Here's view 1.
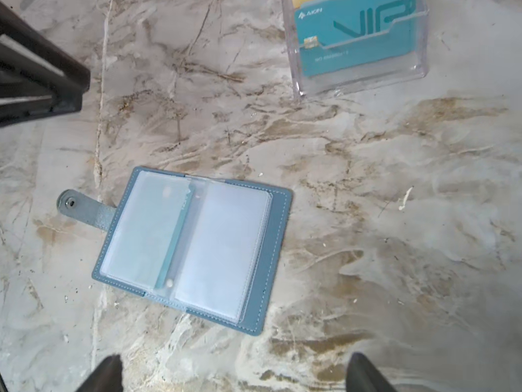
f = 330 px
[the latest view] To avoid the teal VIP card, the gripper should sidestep left.
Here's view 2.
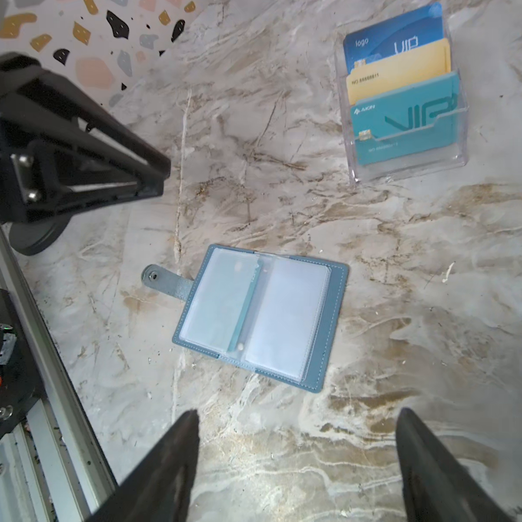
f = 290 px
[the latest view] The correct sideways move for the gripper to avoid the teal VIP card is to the left.
